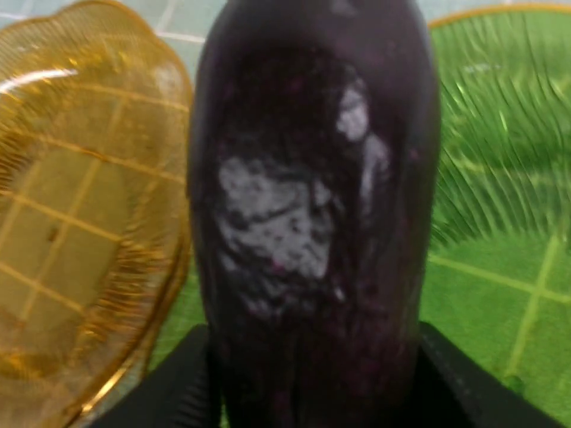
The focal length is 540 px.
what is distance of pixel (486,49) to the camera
18.1 centimeters
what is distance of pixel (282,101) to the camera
7.7 centimeters
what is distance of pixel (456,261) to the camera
19.7 centimeters
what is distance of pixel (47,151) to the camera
32.3 centimeters
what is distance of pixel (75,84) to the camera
31.0 centimeters
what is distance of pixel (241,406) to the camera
8.9 centimeters
